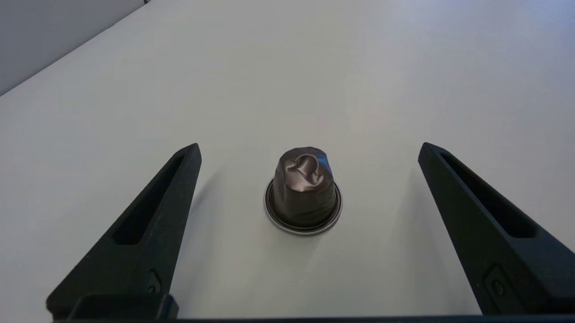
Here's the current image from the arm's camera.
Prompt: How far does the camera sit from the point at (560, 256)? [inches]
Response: Approximately 2.7 inches.

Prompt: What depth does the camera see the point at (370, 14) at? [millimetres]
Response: 245 millimetres from the camera.

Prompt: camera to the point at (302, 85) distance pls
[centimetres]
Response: It's 19.2 centimetres away.

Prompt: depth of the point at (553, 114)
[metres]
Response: Roughly 0.174 metres.

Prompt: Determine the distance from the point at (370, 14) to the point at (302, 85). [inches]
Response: 4.3 inches or so.

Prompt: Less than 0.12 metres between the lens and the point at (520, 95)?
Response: No.

